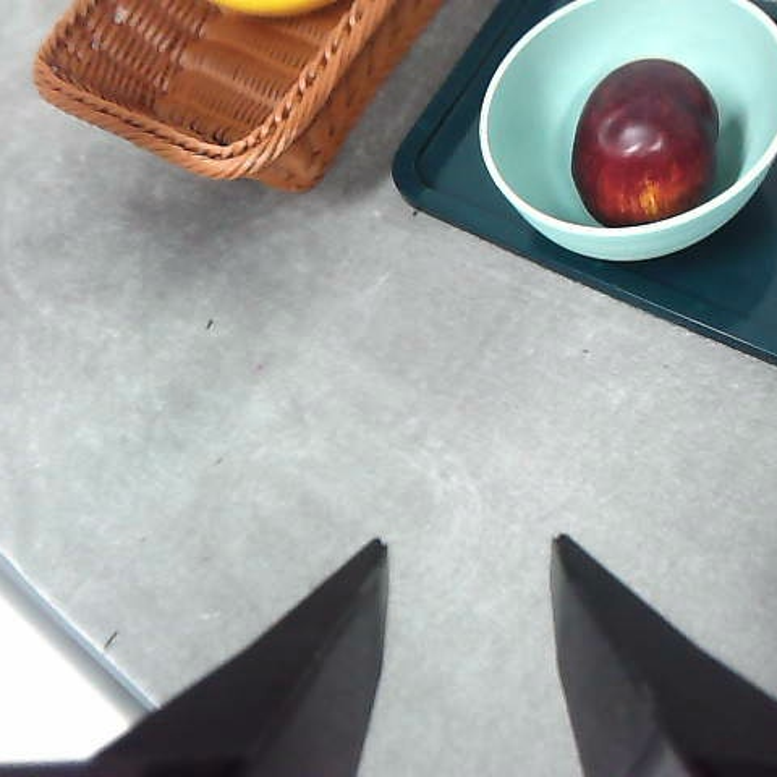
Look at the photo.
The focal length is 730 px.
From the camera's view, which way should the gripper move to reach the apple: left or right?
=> right
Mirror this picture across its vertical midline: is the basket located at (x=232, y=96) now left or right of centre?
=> right
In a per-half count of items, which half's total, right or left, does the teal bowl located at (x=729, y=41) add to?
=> right
